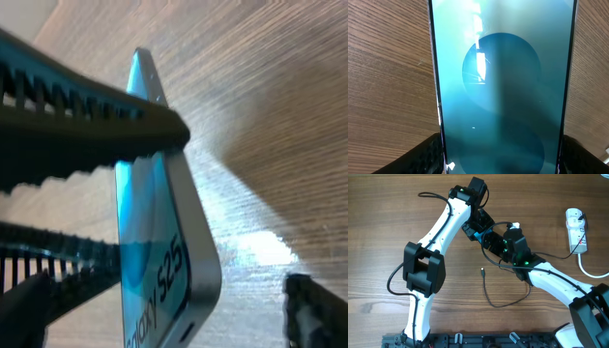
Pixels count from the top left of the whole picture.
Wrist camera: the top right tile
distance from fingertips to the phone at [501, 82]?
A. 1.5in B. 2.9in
A
